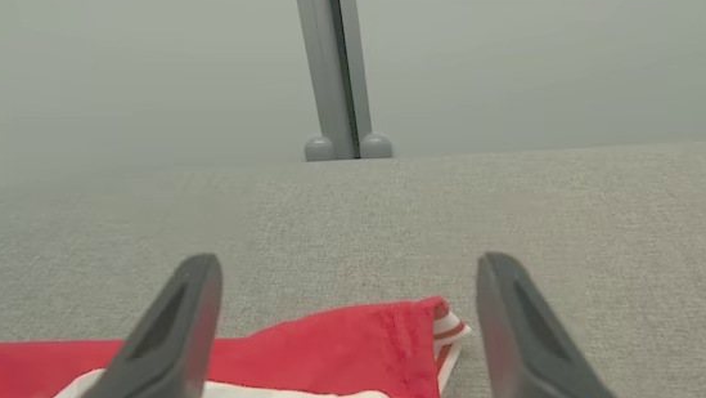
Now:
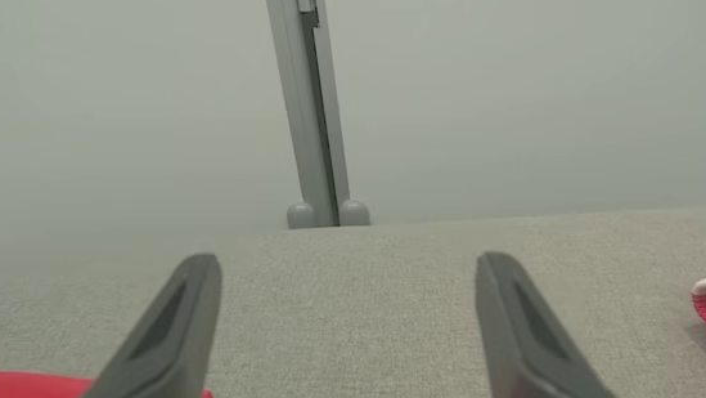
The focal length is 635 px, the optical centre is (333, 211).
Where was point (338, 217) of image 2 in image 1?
[359, 150]
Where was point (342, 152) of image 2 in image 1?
[363, 83]
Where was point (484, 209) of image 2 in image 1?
[516, 145]
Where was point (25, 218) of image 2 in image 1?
[33, 154]
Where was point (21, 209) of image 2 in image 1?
[28, 144]
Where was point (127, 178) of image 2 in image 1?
[137, 111]
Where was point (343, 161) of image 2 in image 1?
[365, 93]
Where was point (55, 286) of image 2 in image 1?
[47, 221]
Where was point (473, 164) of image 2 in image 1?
[506, 95]
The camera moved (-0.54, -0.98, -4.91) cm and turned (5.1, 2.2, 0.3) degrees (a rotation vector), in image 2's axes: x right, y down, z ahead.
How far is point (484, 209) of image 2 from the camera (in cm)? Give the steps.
Match in image 1: (516, 145)
Lens distortion: small
Without the rotation = (516, 145) rotated by (-5.1, -2.2, -0.3) degrees = (489, 201)
Disparity in y = 201 − 209 = -8 px, too small to triangulate
Estimated depth ≈ 82.9 cm
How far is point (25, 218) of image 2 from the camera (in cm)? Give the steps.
Match in image 1: (33, 154)
Lens distortion: small
Without the rotation = (33, 154) rotated by (-5.1, -2.2, -0.3) degrees = (4, 212)
Disparity in x = 4 − 25 = -21 px
Pixels from centre = 4 − 333 = -329 px
Depth = (focal length × move right − pixels from centre × move ahead) ÷ disparity = (635 × (-0.54) − (-329) × (-4.91)) ÷ (-21) = (-342.9 − 1615.39) ÷ (-21) = -1958.29 ÷ (-21) = 93.3 cm
